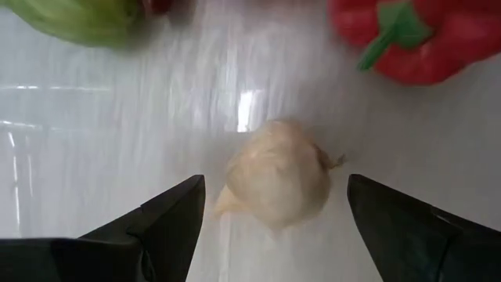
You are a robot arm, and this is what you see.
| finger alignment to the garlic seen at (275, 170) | left by 0.0 centimeters, up by 0.8 centimeters |
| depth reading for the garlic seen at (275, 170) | 10.8 centimeters |
